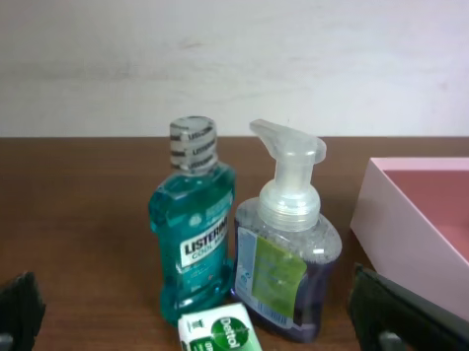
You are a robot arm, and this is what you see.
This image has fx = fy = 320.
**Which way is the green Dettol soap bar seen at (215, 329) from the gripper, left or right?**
Right.

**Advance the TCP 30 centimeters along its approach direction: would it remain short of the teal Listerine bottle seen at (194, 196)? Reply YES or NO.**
NO.

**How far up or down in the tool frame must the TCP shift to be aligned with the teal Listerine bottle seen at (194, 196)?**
Down: 0.036 meters.

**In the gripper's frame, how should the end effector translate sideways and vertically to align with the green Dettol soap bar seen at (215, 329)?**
Right: 0.014 meters, down: 0.137 meters.

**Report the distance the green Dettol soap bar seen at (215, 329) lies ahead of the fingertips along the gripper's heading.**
Around 0.092 meters.

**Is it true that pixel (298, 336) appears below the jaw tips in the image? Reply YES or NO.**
YES.

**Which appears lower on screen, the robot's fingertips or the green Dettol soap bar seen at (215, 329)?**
The green Dettol soap bar seen at (215, 329).

